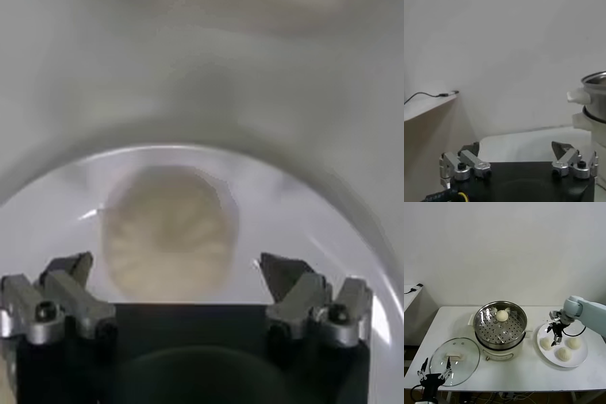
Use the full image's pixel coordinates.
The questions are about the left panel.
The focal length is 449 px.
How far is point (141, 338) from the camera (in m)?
0.15
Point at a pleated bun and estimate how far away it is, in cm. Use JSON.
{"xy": [169, 224], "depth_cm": 29.2}
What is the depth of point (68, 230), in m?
0.29
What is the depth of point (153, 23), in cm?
32.0
